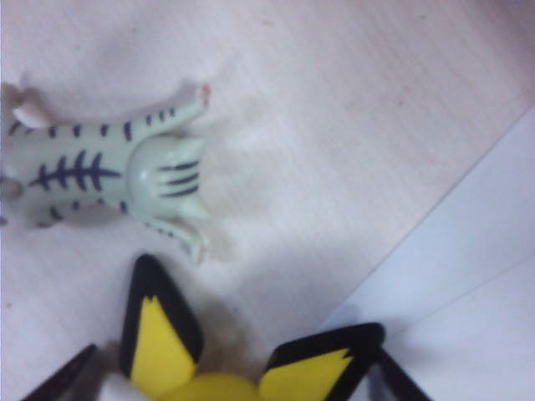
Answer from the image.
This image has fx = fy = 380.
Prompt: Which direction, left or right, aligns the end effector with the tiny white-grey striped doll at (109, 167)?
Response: left

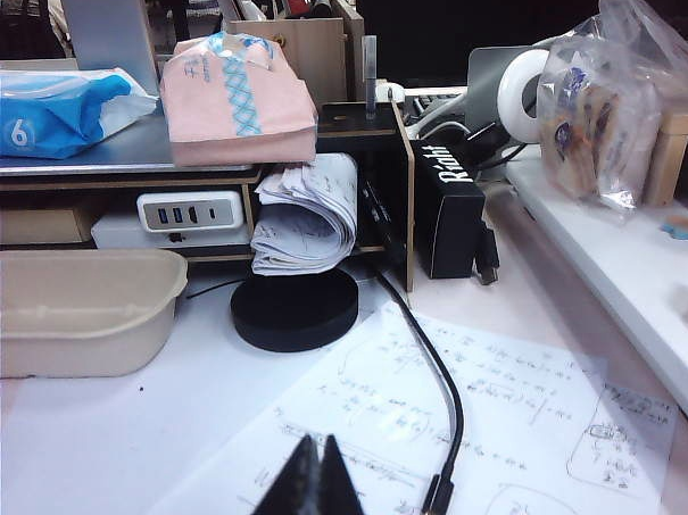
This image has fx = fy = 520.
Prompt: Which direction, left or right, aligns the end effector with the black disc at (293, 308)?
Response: left

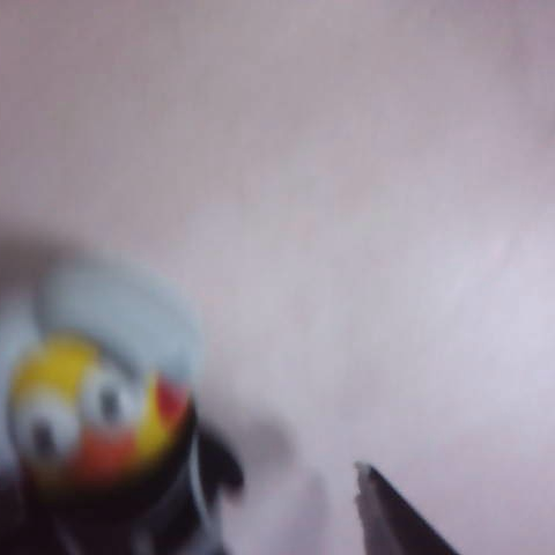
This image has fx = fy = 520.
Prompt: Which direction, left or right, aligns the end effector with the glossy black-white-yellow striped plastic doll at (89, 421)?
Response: left

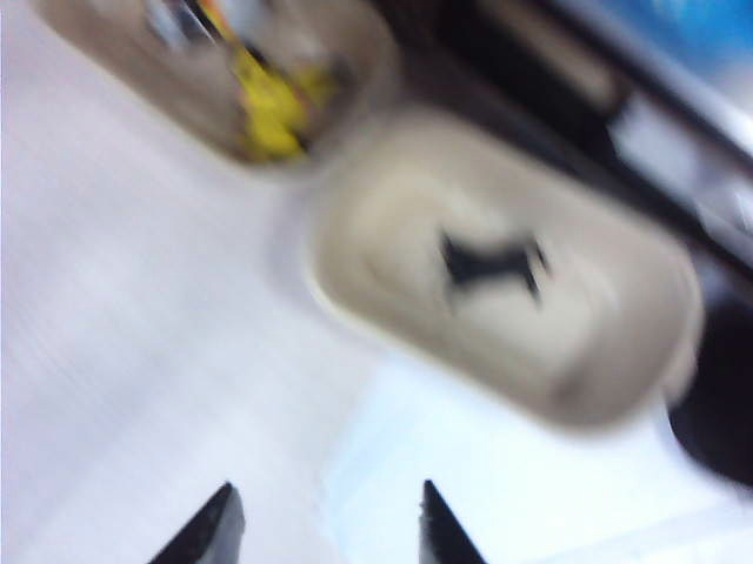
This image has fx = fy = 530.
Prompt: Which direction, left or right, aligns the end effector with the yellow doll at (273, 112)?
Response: left

